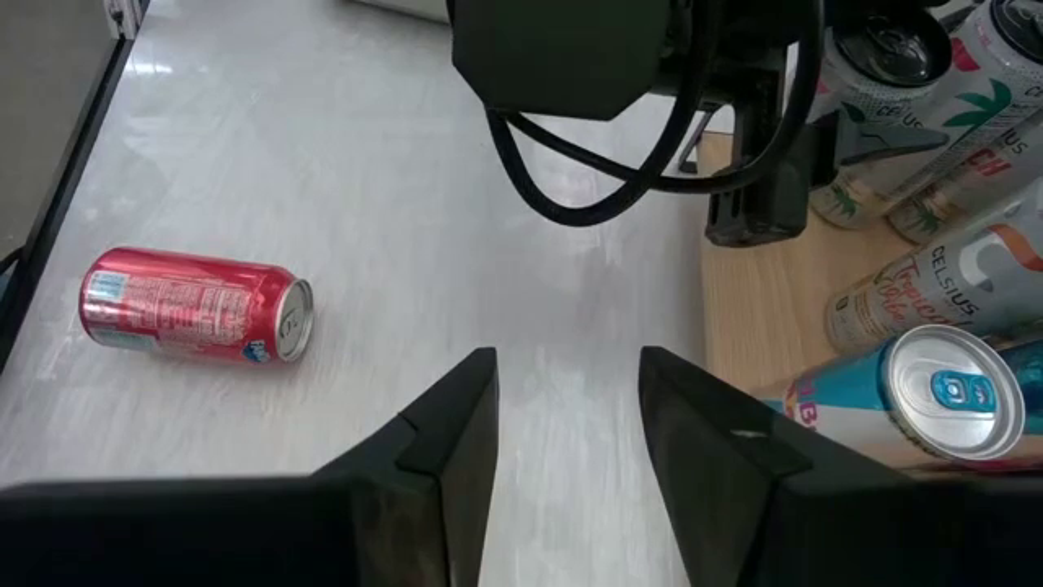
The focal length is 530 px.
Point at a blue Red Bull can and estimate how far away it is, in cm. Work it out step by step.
Pixel: (918, 401)
Edge pixels: (872, 351), (920, 469)
Size in the image = √((920 - 872)² + (469 - 351)²) = 127 px
True size ≈ 4.8 cm
Distance from the camera = focal length · true size / size in the image = 530 · 4.8 / 127 = 20.0 cm
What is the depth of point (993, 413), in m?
0.202
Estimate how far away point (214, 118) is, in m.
0.437
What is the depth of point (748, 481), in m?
0.069
